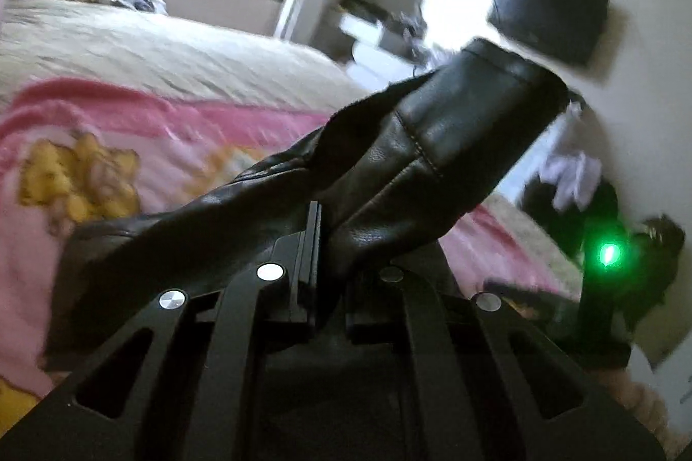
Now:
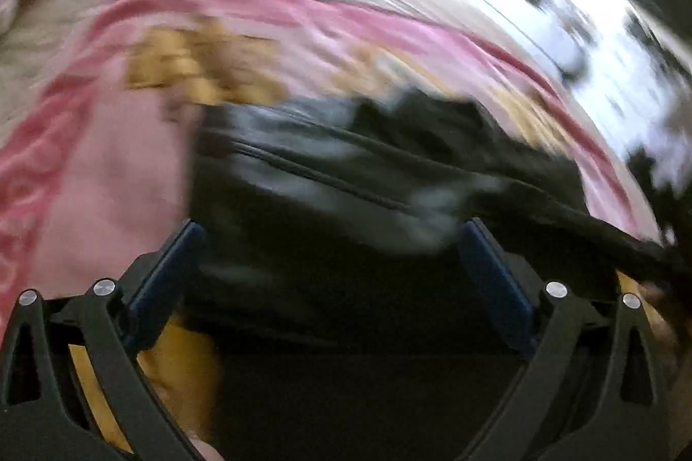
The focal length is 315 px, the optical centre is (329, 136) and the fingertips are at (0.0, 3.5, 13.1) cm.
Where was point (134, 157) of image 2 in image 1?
[29, 265]
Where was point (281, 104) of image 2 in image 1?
[133, 218]
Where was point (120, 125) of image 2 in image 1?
[16, 236]
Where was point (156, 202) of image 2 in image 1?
[48, 302]
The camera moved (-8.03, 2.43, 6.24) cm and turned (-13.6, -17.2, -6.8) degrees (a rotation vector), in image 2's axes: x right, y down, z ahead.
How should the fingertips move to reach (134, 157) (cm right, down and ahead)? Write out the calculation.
Same point in image 1: (29, 265)
Lens distortion: too large to triangulate
Depth by eye ~ 23.0 cm
Right of the camera ~ -16.5 cm
Down from the camera ~ 1.8 cm
From the fingertips = (right, down, depth) - fingertips = (-16.5, 1.8, 23.0) - (0.0, 3.5, 13.1) = (-16.5, -1.7, 9.9) cm
Is that point where the fingertips would close? no
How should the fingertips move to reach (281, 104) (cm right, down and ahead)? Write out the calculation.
Same point in image 1: (133, 218)
Lens distortion: too large to triangulate
Depth by eye ~ 30.0 cm
Right of the camera = (x - centre x) * depth / focal length = (281 - 329) * 30.0 / 315 = -4.6 cm
Down from the camera = (y - centre y) * depth / focal length = (104 - 136) * 30.0 / 315 = -3.0 cm
From the fingertips = (right, down, depth) - fingertips = (-4.6, -3.0, 30.0) - (0.0, 3.5, 13.1) = (-4.6, -6.5, 16.9) cm
Is that point where the fingertips would close? no
